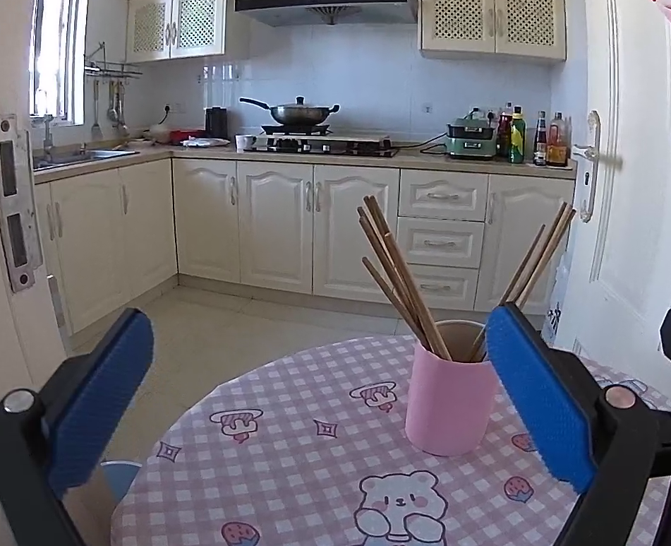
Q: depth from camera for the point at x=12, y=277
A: I'd say 0.28 metres.
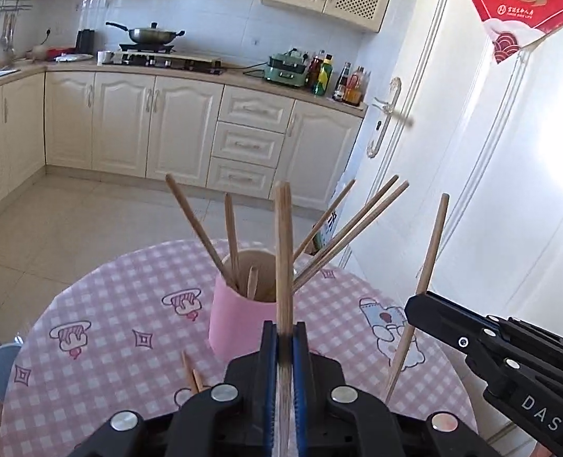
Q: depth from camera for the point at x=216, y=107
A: I'd say 1.71 metres.
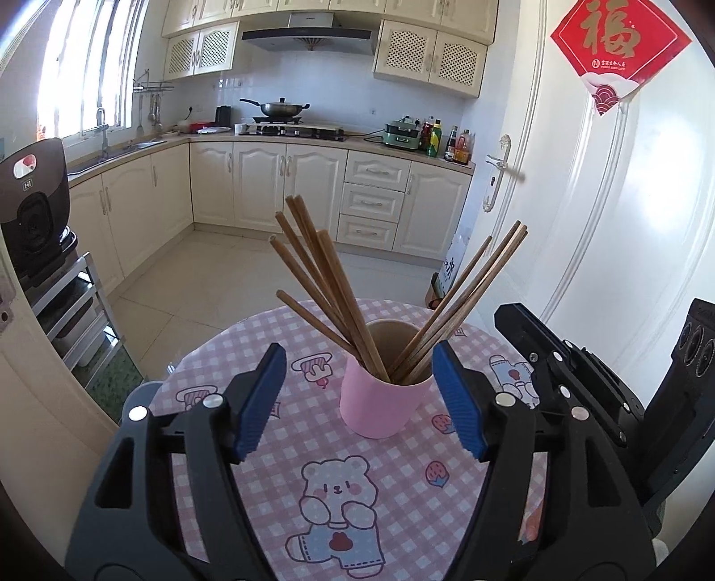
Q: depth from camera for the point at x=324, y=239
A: I'd say 0.15 metres.
